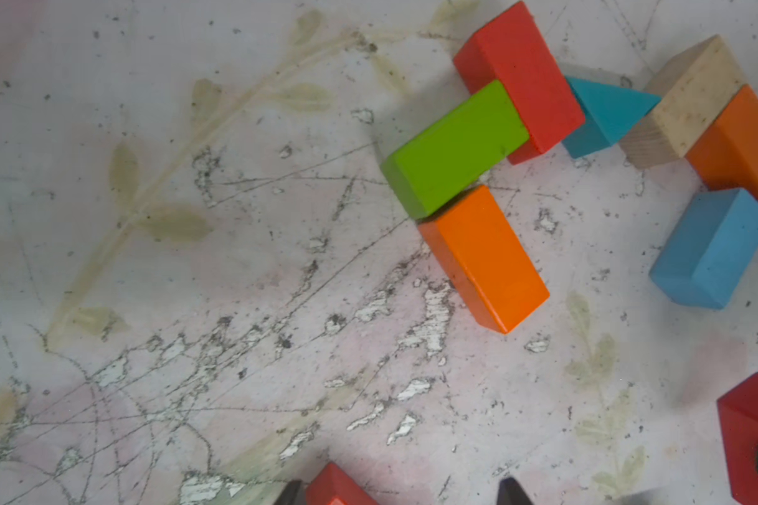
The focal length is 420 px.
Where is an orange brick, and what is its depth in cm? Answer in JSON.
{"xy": [470, 236], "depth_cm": 18.8}
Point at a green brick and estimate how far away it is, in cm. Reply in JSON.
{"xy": [458, 148], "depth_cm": 18.5}
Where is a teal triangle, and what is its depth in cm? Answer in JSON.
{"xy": [616, 107], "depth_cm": 20.4}
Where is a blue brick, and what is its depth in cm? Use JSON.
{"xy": [715, 239], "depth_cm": 22.3}
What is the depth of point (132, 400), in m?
0.184
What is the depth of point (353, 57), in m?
0.202
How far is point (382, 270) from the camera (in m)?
0.209
